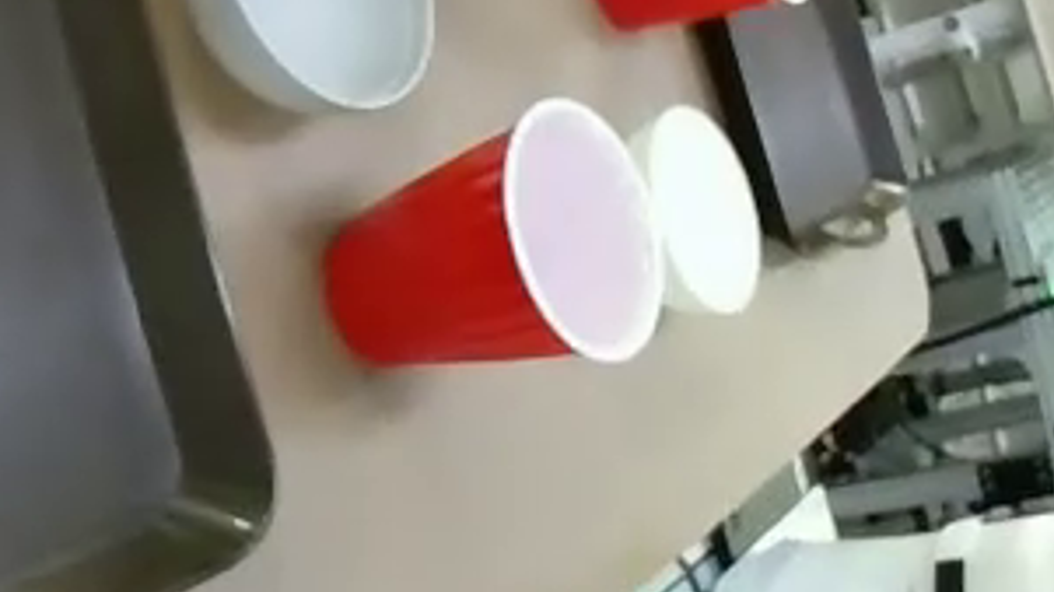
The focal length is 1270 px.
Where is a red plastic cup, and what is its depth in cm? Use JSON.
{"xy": [516, 253], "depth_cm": 44.5}
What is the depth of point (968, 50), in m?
2.82
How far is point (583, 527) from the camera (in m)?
0.62
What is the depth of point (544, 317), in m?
0.46
